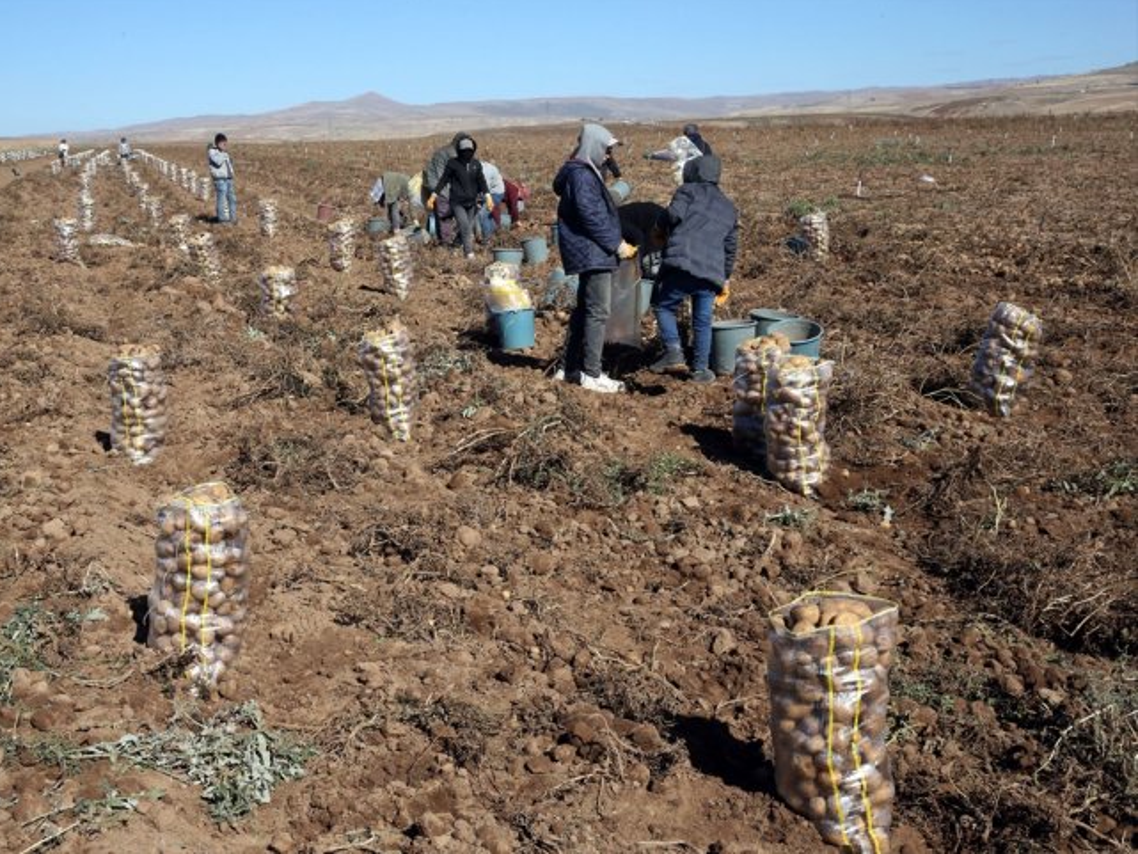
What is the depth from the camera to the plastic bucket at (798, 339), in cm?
660.5
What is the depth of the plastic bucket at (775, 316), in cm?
698.8
